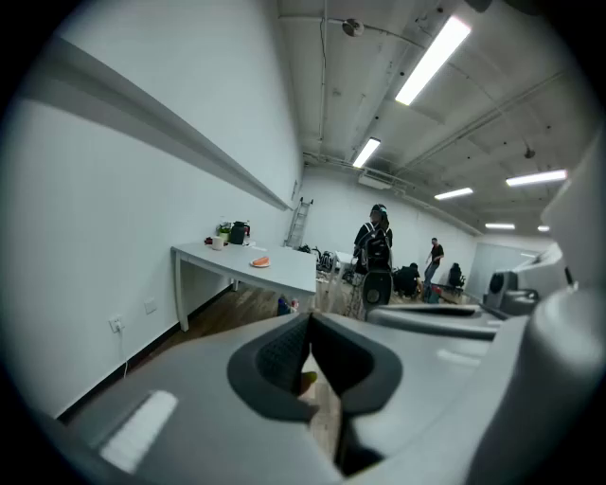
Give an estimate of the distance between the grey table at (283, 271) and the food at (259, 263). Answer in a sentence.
The distance is about 16 centimeters.

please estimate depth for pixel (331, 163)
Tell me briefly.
Around 367 centimeters.

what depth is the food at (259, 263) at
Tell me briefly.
Approximately 88 centimeters.

